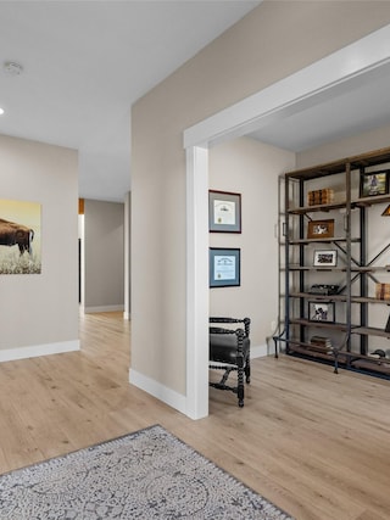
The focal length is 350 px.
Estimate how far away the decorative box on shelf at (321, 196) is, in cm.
422.9
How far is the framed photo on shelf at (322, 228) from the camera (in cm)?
435.5
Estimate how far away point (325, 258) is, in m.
4.270
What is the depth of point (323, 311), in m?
4.277
